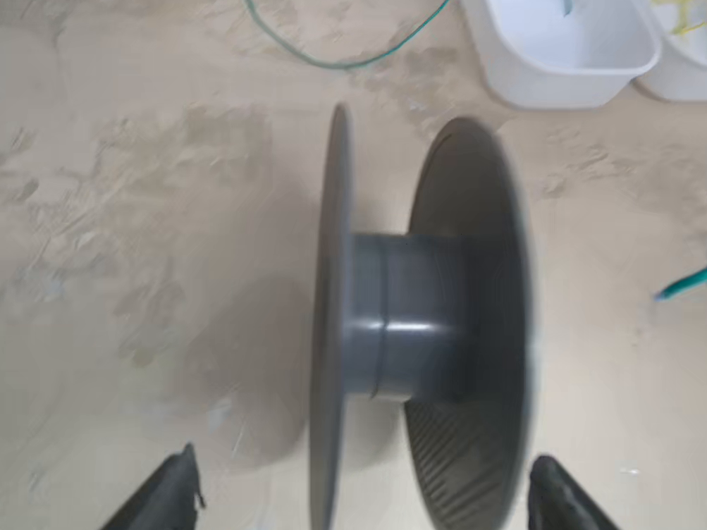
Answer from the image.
- Am I, at my fingertips, closer than 30 cm to the dark grey spool at (408,332)? (Y/N)
- Y.
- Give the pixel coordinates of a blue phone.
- I can't find the blue phone in this picture.
